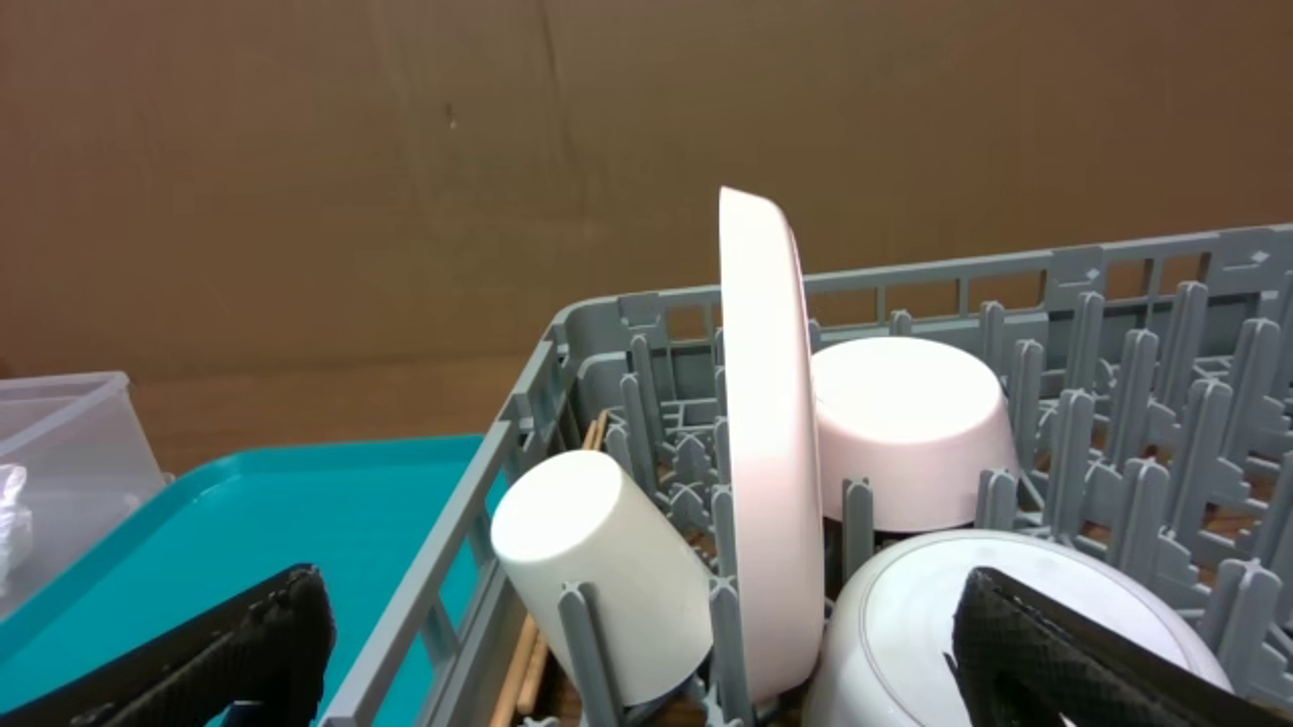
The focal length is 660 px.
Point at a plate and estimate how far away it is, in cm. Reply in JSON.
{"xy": [764, 322], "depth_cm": 17.1}
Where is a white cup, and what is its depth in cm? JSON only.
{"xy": [580, 528], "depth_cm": 23.5}
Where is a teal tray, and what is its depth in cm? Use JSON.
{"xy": [334, 505], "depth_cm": 46.3}
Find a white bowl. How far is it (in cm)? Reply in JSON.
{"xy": [881, 683], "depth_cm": 17.1}
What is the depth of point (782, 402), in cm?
16.3
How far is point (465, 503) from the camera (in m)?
0.268
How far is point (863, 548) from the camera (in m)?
0.266
